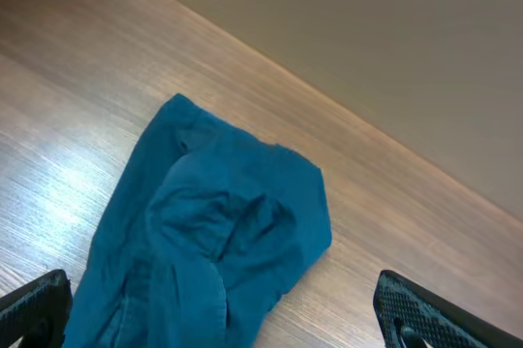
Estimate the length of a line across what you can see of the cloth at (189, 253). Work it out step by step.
Real size ~ 25.1 cm
Edge pixels: (104, 211), (278, 298)
Size in the image = sqrt((278 - 104)**2 + (298 - 211)**2) = 195 px
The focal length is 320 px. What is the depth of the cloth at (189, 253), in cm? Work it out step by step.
Distance from the camera = focal length * real size / size in the image = 320 * 25.1 / 195 = 41.2 cm
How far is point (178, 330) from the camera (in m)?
0.355
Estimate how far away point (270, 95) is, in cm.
55.1
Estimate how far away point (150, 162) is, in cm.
43.7
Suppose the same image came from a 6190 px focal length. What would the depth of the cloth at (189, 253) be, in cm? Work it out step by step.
Distance from the camera = focal length * real size / size in the image = 6190 * 25.1 / 195 = 796.8 cm
